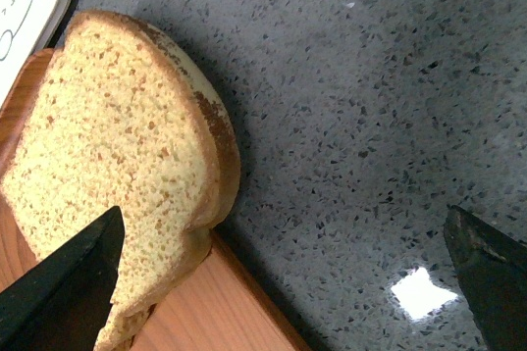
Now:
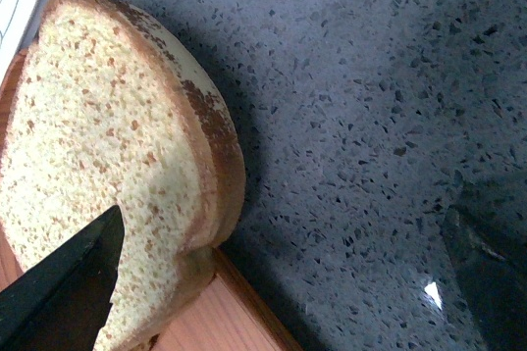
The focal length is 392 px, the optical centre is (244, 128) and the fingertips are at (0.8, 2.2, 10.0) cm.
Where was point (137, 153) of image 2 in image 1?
[153, 148]
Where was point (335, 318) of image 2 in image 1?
[307, 287]
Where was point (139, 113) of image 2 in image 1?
[156, 115]
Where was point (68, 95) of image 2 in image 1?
[90, 97]
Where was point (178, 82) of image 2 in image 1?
[191, 93]
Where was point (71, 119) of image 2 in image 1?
[91, 117]
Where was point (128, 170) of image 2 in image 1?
[143, 161]
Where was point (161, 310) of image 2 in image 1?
[167, 277]
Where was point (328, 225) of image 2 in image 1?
[304, 211]
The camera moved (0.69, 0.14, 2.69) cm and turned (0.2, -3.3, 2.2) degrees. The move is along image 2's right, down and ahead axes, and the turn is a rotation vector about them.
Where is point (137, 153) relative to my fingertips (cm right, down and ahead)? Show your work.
In image 1: (153, 148)
Lens distortion: small
With the camera's turn undone = (153, 148) rotated by (-0.2, 3.3, -2.2) degrees = (177, 152)
Shift in x = 177 - 137 = 40 px
Pixels from centre = 177 - 244 = -67 px
Depth = (focal length * move right - pixels from centre * move ahead) / shift = (392 * 0.69 - (-67) * 2.69) / 40 = (270.48 - (-180.23)) / 40 = 450.71 / 40 = 11.3 cm
Right of the camera = (x - centre x) * depth / focal length = (137 - 244) * 11.3 / 392 = -3.1 cm
Down from the camera = (y - centre y) * depth / focal length = (153 - 128) * 11.3 / 392 = 0.7 cm
From the fingertips = (right, down, depth) - fingertips = (-3.1, 0.7, 11.3) - (0.8, 2.2, 10.0) = (-3.9, -1.5, 1.3) cm
Between the fingers? no
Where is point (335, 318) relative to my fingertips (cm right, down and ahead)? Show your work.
In image 1: (307, 287)
Lens distortion: small
With the camera's turn undone = (307, 287) rotated by (-0.2, 3.3, -2.2) degrees = (337, 287)
Shift in y = 287 - 318 = -31 px
Pixels from centre = 287 - 128 = 159 px
Depth = (focal length * move down - pixels from centre * move ahead) / shift = (392 * 0.14 - 159 * 2.69) / (-31) = (54.88 - 427.71) / (-31) = -372.83 / (-31) = 12.0 cm
Right of the camera = (x - centre x) * depth / focal length = (335 - 244) * 12.0 / 392 = 2.8 cm
Down from the camera = (y - centre y) * depth / focal length = (318 - 128) * 12.0 / 392 = 5.8 cm
From the fingertips = (right, down, depth) - fingertips = (2.8, 5.8, 12.0) - (0.8, 2.2, 10.0) = (2.0, 3.6, 2.0) cm
Between the fingers? no
